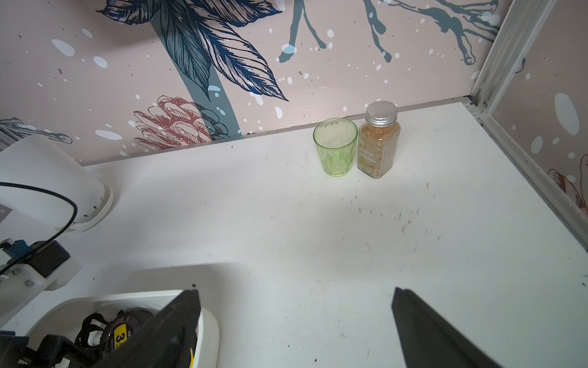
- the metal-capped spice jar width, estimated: 60 mm.
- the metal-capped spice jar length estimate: 116 mm.
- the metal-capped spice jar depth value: 302 mm.
